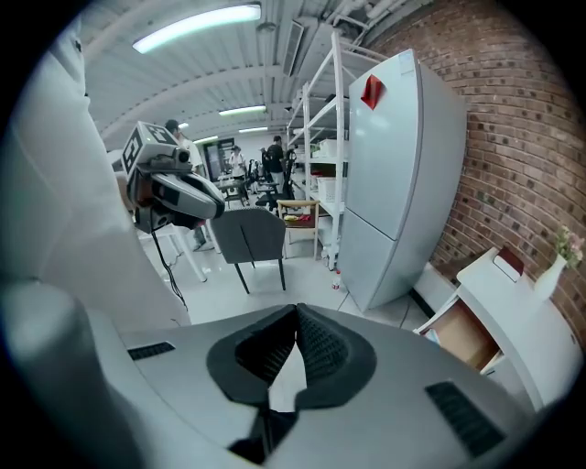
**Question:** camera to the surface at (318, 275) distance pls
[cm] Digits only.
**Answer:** 149.2

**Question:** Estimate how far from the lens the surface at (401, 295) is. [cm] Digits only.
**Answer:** 110.9

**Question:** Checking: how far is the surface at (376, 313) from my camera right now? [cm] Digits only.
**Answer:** 102.9

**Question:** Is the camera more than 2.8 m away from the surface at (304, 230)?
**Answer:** No

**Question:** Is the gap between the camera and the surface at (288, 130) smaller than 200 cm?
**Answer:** No

